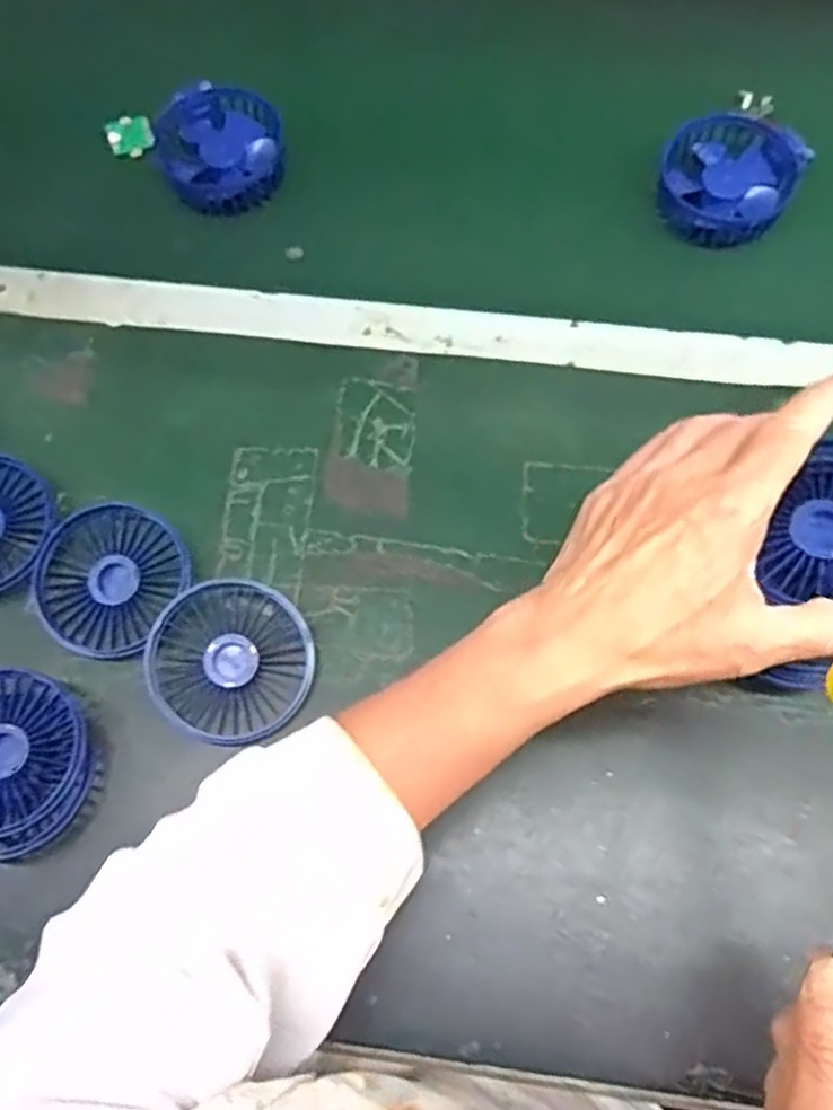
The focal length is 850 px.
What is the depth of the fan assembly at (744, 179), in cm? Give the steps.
Edge pixels: (660, 160), (813, 160)
True size ≈ 10.3 cm
Size in the image = 813 - 660 = 153 px
Distance from the camera = focal length × true size / size in the image = 850 × 10.3 / 153 = 57.2 cm
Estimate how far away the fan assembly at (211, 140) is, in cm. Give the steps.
Edge pixels: (216, 85), (216, 215)
True size ≈ 9.2 cm
Size in the image = 215 - 85 = 130 px
Distance from the camera = focal length × true size / size in the image = 850 × 9.2 / 130 = 60.2 cm
